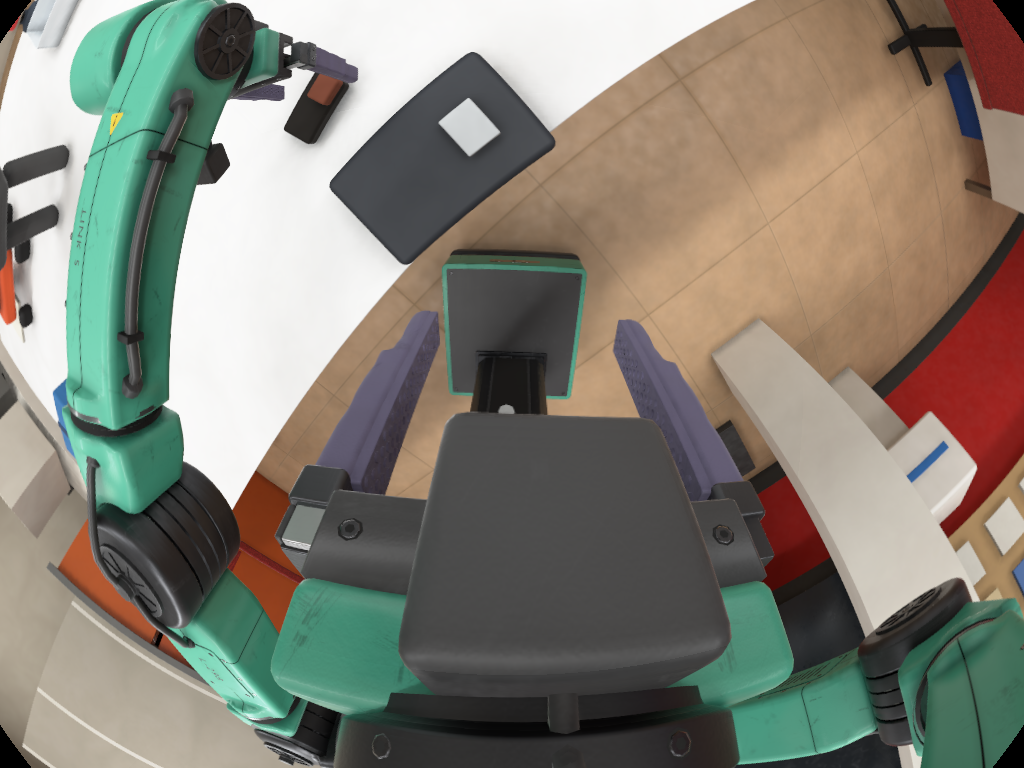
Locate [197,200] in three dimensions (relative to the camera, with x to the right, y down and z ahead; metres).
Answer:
(-0.482, -0.281, 0.373)

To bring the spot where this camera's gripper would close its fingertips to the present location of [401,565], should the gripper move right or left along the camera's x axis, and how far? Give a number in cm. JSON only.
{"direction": "left", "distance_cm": 2.5}

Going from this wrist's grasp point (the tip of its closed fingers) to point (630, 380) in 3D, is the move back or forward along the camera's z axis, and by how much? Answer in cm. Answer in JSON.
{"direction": "back", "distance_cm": 2.6}

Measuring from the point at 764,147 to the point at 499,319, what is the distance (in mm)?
1117

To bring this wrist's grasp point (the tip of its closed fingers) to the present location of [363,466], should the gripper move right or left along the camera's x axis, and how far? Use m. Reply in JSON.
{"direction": "left", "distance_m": 0.043}

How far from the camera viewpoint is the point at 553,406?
1516 mm

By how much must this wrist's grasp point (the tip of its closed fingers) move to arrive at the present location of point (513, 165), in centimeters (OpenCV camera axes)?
(-0.6, -19.6, 16.3)

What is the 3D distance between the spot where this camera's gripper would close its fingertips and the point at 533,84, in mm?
350

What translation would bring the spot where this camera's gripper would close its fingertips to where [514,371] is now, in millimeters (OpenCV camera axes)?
(0, -10, 860)

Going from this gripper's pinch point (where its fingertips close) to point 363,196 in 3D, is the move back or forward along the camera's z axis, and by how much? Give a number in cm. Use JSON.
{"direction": "forward", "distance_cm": 17.8}

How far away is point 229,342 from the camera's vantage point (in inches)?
20.24

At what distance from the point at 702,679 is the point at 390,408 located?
0.097m

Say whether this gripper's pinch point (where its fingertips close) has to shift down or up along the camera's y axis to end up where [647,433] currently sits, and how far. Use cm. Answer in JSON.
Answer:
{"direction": "down", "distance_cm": 3.1}

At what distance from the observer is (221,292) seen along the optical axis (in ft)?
1.515

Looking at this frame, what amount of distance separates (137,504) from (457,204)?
37.3 centimetres

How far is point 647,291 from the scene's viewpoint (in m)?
1.225

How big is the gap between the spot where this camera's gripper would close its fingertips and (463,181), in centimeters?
25.8

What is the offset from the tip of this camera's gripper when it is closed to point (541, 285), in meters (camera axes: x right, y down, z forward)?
(0.073, -0.243, 0.815)

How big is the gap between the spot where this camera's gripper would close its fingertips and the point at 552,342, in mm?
924

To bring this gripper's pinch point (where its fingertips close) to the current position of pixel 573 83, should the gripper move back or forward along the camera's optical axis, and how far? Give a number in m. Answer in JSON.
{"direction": "forward", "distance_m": 0.153}
